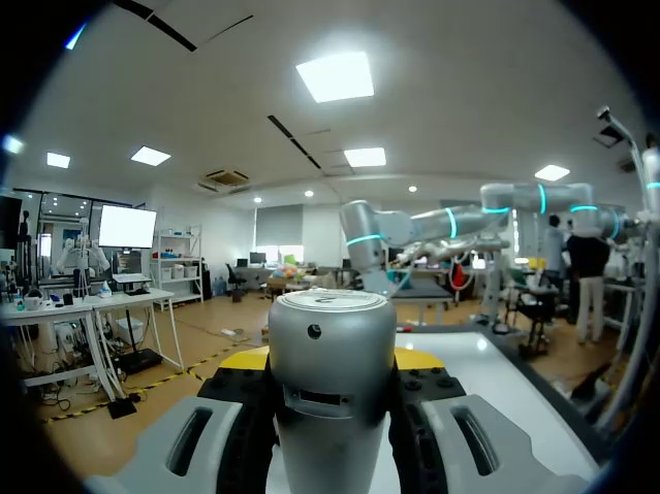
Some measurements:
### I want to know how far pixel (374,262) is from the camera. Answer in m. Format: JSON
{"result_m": 0.577}

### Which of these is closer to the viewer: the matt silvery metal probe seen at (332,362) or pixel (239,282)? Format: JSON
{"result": "matt silvery metal probe seen at (332,362)"}

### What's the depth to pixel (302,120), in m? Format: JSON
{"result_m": 2.261}

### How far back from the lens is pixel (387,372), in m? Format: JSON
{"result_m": 0.074}

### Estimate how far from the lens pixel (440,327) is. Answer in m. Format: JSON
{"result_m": 0.775}

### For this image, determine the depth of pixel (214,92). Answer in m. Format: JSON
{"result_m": 1.518}

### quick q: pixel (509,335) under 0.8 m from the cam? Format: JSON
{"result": false}

